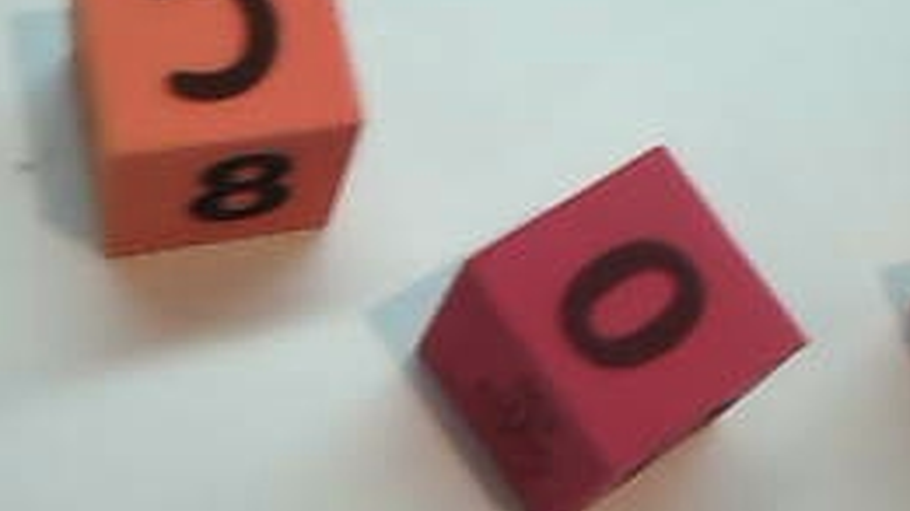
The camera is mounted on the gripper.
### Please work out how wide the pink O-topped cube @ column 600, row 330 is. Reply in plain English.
I'd estimate 68 mm.

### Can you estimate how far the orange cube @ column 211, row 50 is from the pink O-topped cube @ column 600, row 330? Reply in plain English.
Roughly 93 mm in a straight line.

